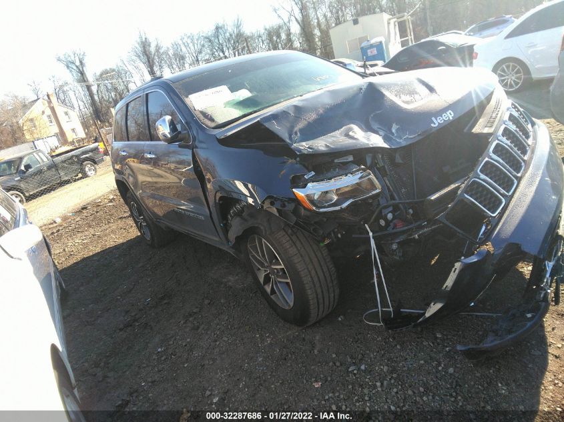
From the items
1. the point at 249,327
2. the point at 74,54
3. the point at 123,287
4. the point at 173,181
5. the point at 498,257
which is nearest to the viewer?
the point at 498,257

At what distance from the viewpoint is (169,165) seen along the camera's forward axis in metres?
3.59

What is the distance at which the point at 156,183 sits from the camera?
4082 mm

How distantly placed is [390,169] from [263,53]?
2431 mm

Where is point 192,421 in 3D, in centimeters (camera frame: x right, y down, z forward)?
(-53, 125, 234)

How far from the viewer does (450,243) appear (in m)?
2.32

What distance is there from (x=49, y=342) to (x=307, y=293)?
1478 mm

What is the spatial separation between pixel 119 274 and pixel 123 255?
721 millimetres

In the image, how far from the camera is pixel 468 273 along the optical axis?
194cm

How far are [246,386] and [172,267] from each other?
2513 mm

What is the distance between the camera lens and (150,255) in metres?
5.31

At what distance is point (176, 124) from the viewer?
334cm

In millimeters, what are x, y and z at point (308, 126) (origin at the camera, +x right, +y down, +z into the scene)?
(165, -536, 2488)

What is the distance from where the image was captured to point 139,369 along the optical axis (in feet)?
9.79

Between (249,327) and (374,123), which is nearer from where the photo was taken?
(374,123)

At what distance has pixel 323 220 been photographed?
89.7 inches

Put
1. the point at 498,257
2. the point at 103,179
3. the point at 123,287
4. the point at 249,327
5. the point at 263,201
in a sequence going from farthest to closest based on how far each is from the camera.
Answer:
the point at 103,179
the point at 123,287
the point at 249,327
the point at 263,201
the point at 498,257

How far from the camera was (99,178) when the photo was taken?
45.2 ft

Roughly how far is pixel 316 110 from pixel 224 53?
2434 inches

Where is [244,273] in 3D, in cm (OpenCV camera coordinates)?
(-38, 64, 403)

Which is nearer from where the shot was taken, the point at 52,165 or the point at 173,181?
the point at 173,181

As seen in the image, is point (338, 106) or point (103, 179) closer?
point (338, 106)

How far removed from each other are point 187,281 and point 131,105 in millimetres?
2137
